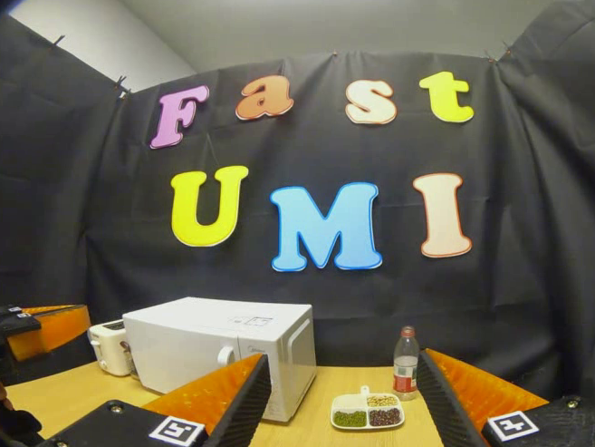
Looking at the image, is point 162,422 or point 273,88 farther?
point 273,88

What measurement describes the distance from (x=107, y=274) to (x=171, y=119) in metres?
0.810

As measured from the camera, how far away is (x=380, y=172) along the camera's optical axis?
2.927 feet

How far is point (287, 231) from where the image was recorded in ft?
3.066

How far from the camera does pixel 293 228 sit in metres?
0.932

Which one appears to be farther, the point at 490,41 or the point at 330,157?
the point at 490,41

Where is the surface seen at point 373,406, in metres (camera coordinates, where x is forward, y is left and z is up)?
(0.500, -0.151, -0.453)

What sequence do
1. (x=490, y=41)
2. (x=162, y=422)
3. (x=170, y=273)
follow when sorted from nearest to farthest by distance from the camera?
1. (x=162, y=422)
2. (x=170, y=273)
3. (x=490, y=41)

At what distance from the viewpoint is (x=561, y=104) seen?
542 millimetres

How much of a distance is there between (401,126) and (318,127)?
0.292m

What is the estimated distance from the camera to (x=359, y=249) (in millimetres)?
865

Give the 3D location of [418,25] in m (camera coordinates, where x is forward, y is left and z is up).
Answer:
(1.747, -0.925, 1.925)

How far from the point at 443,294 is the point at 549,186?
1.707ft

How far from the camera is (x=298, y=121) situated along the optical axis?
3.287 feet

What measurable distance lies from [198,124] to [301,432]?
4.008ft

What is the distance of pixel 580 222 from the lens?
1.691 feet

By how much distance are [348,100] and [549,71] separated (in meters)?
0.760

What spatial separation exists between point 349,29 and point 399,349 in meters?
2.632

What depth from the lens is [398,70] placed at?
96.3 centimetres

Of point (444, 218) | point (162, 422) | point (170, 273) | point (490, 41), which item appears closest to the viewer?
point (162, 422)

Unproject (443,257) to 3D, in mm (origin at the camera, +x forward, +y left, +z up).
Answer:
(785, -434, -113)

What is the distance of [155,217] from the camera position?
106.6 centimetres

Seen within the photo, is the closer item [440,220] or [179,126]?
[440,220]
